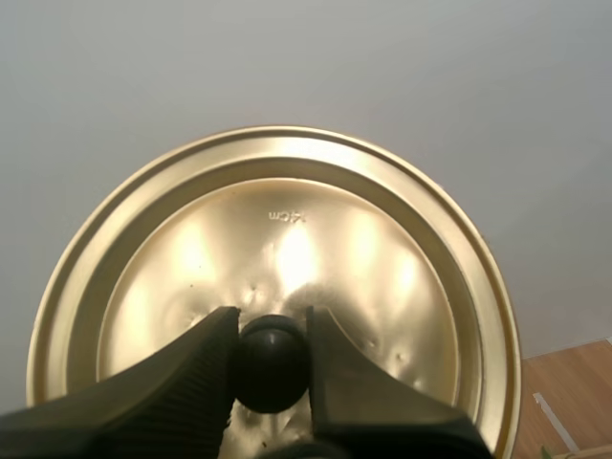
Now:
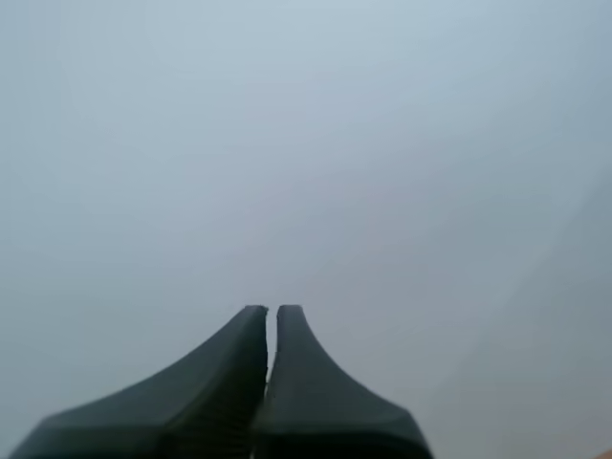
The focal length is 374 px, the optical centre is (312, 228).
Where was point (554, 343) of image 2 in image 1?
[555, 256]
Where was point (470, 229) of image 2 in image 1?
[511, 136]
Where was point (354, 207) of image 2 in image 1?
[404, 97]
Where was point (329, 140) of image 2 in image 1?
[394, 20]
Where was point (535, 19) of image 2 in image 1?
out of view
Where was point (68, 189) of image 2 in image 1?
[129, 39]
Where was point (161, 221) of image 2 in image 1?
[217, 84]
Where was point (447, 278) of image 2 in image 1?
[475, 181]
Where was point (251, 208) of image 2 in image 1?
[304, 84]
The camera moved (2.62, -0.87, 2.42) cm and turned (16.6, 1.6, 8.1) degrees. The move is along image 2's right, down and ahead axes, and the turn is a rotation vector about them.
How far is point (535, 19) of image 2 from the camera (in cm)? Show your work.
Same point in image 1: out of view, so can't triangulate
Depth ≈ 33.9 cm
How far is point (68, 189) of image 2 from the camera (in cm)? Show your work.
Same point in image 1: (129, 39)
Lens distortion: small
Corrected for the turn = (129, 39) rotated by (-16.6, -1.6, -8.1) degrees = (116, 184)
Disparity in x = 116 - 68 = 48 px
Pixels from centre = 116 - 312 = -196 px
Depth = (focal length × move right - pixels from centre × move ahead) / disparity = (374 × 2.62 - (-196) × 2.42) / 48 = (979.88 - (-474.32)) / 48 = 1454.2 / 48 = 30.3 cm
